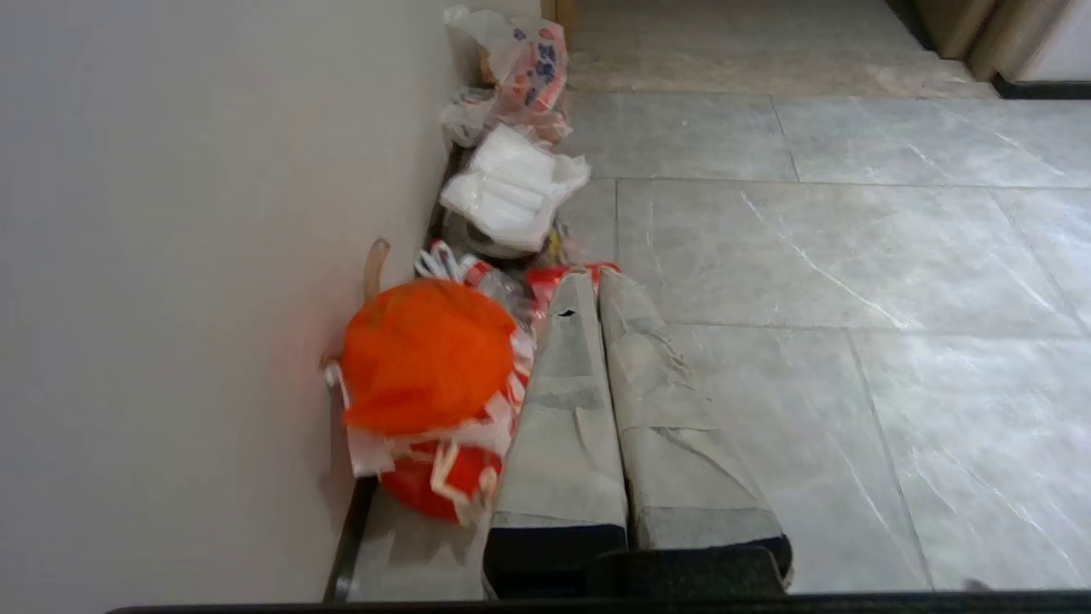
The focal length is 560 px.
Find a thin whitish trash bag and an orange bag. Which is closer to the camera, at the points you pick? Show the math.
Thin whitish trash bag: at (516, 182), depth ≈ 102.3 cm
Orange bag: at (426, 356), depth ≈ 58.1 cm
Depths: 58.1 < 102.3
Answer: orange bag
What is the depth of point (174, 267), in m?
0.410
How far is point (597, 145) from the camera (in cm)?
131.3
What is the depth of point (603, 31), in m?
1.685
